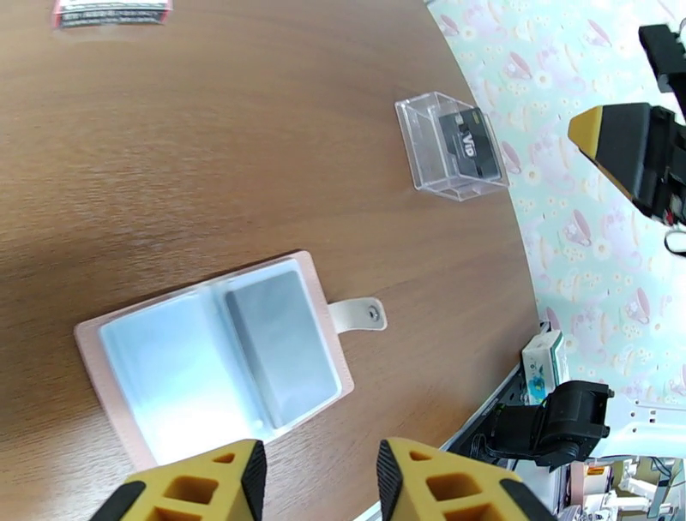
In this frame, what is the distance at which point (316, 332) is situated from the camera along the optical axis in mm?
234

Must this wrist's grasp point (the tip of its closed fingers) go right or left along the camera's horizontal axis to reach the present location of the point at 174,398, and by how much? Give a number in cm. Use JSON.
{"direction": "left", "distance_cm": 8.2}

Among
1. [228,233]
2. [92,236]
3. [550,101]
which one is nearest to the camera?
[92,236]

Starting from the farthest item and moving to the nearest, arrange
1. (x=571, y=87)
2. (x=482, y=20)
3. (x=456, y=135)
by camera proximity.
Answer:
(x=482, y=20) → (x=571, y=87) → (x=456, y=135)

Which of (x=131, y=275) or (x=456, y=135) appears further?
(x=456, y=135)

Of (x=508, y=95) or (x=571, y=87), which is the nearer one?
(x=571, y=87)

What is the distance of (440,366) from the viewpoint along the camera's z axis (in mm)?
312

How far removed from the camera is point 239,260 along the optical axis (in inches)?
8.52

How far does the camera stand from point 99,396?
14.9 centimetres

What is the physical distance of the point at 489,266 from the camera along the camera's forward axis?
406mm

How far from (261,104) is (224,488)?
0.255 m

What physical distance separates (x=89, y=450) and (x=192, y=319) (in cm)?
9.7

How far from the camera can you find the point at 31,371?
0.127 meters

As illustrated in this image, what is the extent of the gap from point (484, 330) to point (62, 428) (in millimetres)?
394

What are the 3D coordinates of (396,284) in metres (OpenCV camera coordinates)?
(0.058, 0.011, 0.296)

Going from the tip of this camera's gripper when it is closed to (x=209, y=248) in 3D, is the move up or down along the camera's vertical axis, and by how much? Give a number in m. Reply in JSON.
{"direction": "up", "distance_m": 0.062}

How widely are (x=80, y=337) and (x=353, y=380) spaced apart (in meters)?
0.182

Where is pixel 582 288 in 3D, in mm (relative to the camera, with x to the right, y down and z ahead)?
(444, 29, 500)

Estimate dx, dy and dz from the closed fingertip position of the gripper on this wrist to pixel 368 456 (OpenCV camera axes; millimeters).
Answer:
(29, 90, 152)

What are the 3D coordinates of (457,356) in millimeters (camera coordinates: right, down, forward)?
(129, 84, 330)

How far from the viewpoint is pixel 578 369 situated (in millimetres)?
516

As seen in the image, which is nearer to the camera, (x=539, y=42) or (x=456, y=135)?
(x=456, y=135)

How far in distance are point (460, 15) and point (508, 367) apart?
2.143 feet

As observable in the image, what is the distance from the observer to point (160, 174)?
0.636 feet

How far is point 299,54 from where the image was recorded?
28.7 centimetres

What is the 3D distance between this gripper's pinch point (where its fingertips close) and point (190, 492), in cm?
4.1

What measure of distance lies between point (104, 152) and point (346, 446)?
0.816 feet
